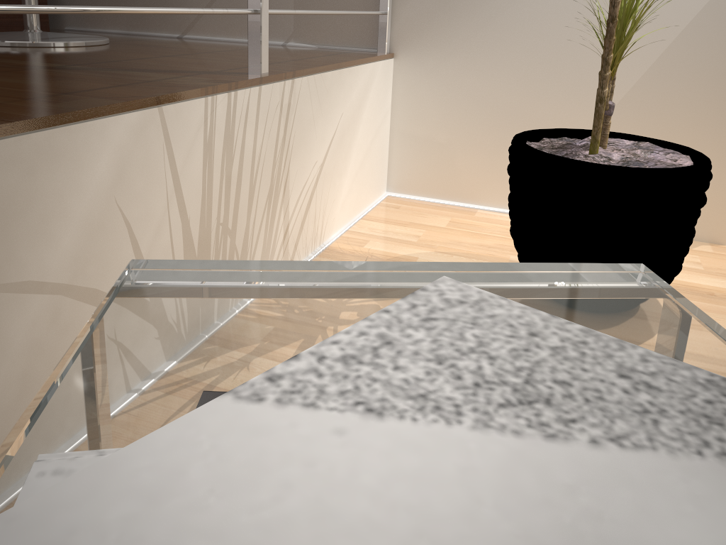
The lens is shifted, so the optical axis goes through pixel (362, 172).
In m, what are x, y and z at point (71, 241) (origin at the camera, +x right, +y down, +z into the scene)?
(-0.36, 0.08, 0.77)

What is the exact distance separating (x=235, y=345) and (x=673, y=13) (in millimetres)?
1614

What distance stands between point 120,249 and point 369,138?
3.33 ft

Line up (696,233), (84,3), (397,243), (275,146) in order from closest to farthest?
1. (275,146)
2. (397,243)
3. (696,233)
4. (84,3)

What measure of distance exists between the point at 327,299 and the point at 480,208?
154 cm

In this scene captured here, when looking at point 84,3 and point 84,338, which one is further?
point 84,3

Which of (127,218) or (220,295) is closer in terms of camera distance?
(220,295)

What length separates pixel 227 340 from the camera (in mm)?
356

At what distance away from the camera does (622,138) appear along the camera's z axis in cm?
137

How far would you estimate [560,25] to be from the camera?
171cm

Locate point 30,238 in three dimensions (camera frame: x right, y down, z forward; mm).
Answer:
(-379, 74, 707)

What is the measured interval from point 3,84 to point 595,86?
1.42m

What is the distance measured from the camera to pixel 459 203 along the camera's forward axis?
1925mm

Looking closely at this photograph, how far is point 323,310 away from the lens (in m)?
0.40

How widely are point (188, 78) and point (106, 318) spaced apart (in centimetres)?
77

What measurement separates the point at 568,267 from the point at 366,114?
1275mm

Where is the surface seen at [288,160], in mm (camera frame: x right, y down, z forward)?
(-157, -26, 1304)

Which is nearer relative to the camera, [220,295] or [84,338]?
[84,338]

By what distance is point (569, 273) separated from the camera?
470mm

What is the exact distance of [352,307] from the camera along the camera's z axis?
0.40 m

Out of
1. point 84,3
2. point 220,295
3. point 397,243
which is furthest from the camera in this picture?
point 84,3

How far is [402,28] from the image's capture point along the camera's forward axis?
6.12 feet

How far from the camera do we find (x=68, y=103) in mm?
794
